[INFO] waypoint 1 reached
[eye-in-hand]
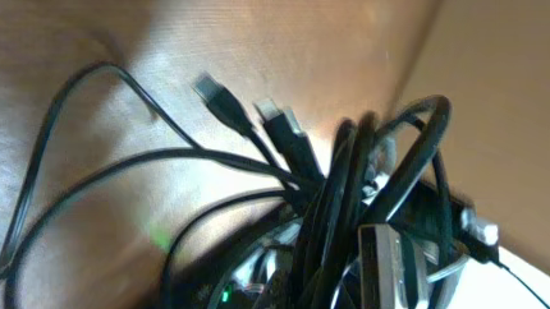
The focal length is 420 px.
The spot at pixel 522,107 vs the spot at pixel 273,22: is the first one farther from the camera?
Yes.
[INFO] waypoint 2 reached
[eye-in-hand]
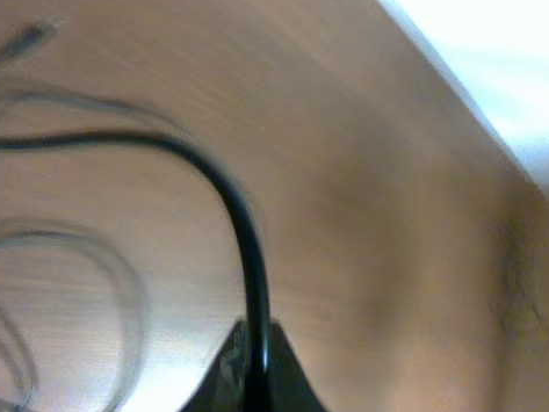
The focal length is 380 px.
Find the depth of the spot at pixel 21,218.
Roughly 22.0 cm from the viewpoint.
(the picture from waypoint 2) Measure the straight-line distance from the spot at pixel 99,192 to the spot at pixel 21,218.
Just about 4.8 cm.
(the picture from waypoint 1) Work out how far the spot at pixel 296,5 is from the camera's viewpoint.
Its depth is about 29.5 cm.
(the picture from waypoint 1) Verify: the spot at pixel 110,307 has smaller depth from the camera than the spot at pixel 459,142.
Yes.
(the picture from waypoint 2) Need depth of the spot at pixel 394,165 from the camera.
Maybe 51.9 cm.
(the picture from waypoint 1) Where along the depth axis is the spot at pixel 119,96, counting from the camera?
20.8 cm from the camera.
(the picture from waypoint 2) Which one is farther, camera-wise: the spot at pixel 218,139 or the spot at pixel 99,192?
The spot at pixel 218,139, by depth.
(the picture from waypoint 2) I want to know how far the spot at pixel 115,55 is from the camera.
25.4 cm.
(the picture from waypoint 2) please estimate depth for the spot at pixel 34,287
Looks like 22.6 cm.
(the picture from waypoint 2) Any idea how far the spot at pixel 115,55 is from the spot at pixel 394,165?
Estimated: 38.2 cm.
